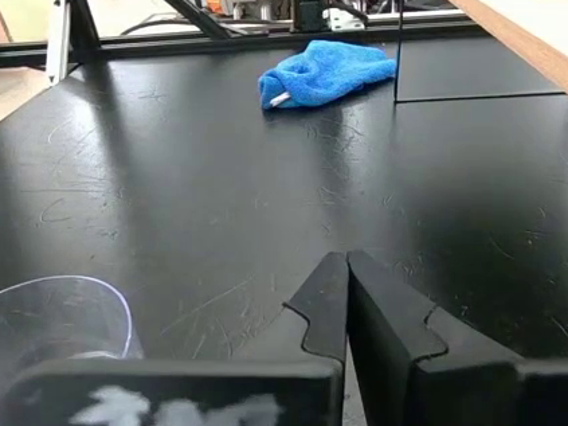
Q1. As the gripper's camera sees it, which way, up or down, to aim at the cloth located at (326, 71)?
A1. up

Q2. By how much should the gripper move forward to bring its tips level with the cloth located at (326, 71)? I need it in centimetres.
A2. ~42.4 cm

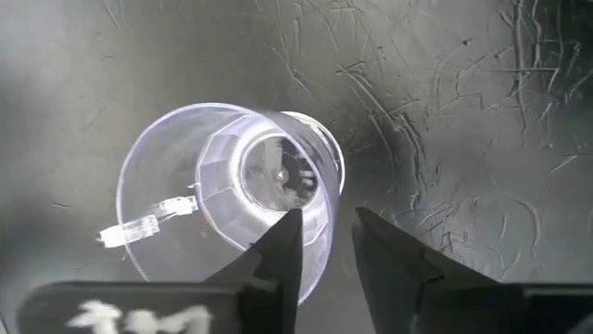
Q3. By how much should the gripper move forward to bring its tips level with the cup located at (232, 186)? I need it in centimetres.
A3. ~6.3 cm

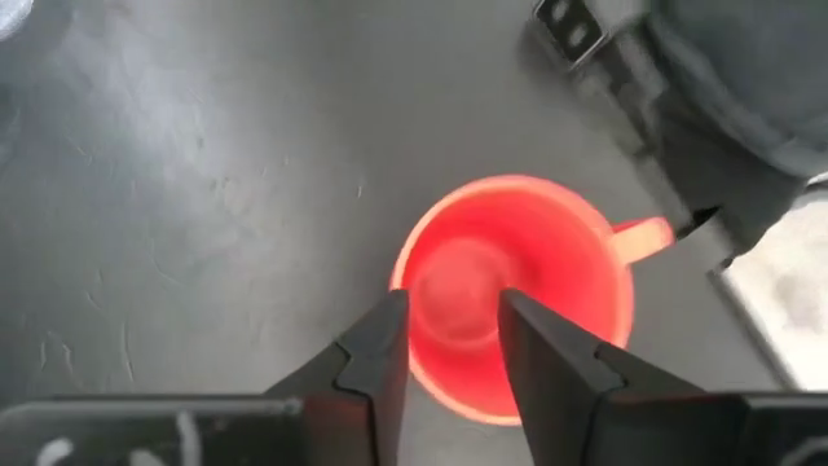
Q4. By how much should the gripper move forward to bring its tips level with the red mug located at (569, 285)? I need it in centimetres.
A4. ~7.3 cm

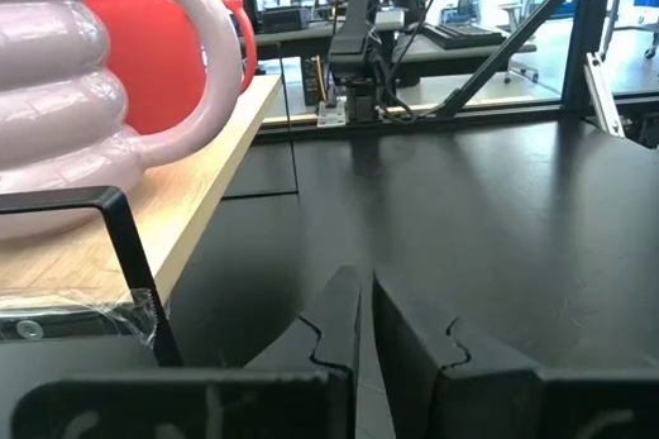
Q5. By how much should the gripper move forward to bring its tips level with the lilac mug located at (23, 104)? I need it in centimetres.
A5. ~4.7 cm

